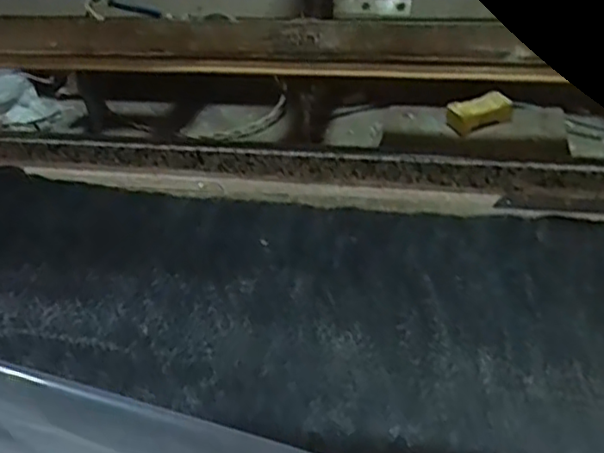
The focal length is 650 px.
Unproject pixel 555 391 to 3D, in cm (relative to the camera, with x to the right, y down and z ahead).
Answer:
(14.0, 9.1, 35.7)

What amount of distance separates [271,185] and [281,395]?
20.1cm

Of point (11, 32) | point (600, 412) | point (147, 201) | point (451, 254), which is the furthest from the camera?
point (11, 32)

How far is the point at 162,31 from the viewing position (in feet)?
1.610

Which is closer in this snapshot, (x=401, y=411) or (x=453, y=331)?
(x=401, y=411)

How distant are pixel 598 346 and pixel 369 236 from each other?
0.165 meters

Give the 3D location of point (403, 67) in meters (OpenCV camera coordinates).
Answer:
(0.070, -0.110, 0.446)

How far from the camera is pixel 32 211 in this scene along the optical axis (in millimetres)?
511

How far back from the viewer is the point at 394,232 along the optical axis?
466 mm

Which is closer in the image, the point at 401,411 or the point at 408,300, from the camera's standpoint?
the point at 401,411

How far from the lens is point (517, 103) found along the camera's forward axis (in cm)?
53.0

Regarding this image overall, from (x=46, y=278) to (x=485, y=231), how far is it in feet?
1.026

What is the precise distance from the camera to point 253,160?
0.518 metres

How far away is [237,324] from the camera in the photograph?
0.415 meters

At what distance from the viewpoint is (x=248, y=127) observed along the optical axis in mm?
585

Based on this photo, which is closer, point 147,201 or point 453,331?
point 453,331

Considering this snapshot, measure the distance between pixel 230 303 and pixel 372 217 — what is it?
0.127m

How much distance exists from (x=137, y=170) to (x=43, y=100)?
17.4cm

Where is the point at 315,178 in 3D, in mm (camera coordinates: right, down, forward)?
(11, -38, 519)

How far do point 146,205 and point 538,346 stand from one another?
0.309 meters

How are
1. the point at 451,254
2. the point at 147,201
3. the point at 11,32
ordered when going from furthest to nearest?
the point at 11,32
the point at 147,201
the point at 451,254

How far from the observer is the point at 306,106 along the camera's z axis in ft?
1.711

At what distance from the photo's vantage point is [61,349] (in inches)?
16.06
